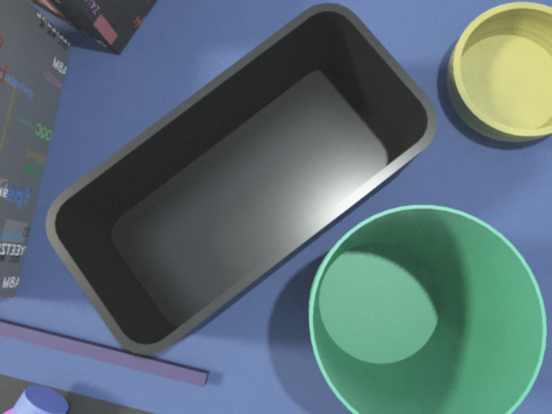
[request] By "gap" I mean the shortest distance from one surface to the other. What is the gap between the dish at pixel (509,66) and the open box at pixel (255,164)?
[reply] 40 mm
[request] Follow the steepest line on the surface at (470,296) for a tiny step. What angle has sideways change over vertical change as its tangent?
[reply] 4°
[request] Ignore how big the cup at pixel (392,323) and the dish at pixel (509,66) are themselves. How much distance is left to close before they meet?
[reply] 88 mm
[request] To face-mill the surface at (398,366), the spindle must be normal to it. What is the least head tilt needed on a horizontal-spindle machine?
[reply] 8°
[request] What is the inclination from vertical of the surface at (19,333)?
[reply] 90°
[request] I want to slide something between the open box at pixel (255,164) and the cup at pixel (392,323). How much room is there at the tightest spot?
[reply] 11 mm
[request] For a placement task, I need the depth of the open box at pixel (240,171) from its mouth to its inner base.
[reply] 79 mm
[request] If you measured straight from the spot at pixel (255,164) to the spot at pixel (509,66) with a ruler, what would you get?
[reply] 196 mm
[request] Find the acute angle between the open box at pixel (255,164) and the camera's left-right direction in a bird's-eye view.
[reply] 38°
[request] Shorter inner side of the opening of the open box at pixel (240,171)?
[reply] 95 mm
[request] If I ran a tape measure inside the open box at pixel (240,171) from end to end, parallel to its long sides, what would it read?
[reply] 204 mm
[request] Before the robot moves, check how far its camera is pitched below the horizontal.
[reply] 81°
